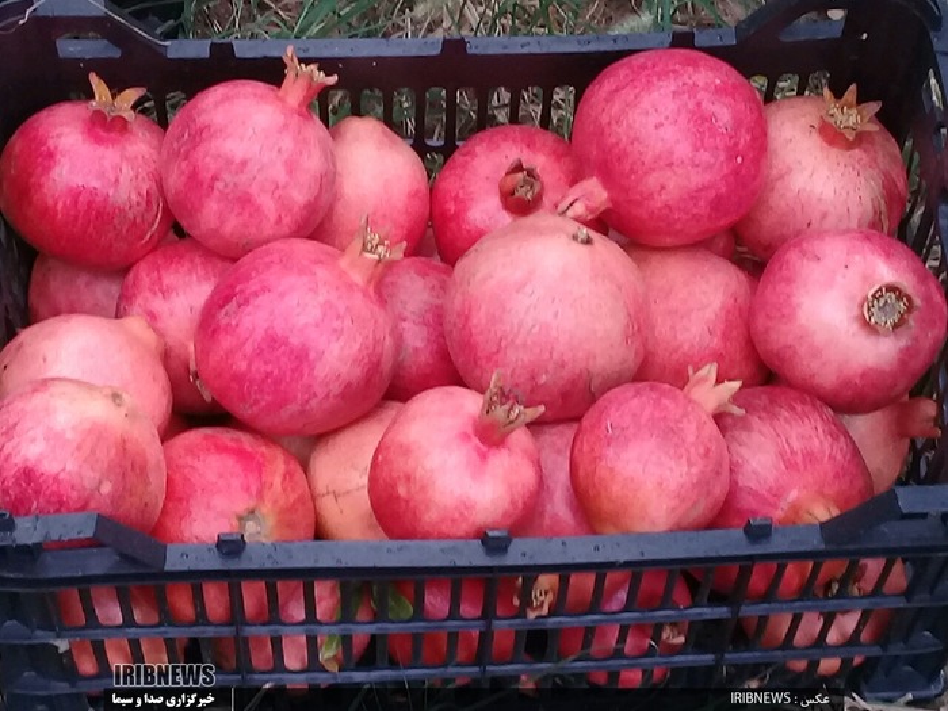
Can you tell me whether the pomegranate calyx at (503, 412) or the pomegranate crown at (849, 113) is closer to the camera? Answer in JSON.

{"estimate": "pomegranate calyx"}

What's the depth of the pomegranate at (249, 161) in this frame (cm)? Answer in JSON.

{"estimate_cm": 89.9}

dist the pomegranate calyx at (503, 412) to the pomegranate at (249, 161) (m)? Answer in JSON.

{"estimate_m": 0.187}

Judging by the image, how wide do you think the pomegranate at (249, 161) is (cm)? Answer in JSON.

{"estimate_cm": 8.5}

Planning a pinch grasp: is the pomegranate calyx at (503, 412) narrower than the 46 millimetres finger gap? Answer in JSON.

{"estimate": true}

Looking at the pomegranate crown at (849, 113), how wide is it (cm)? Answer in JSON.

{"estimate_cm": 2.5}

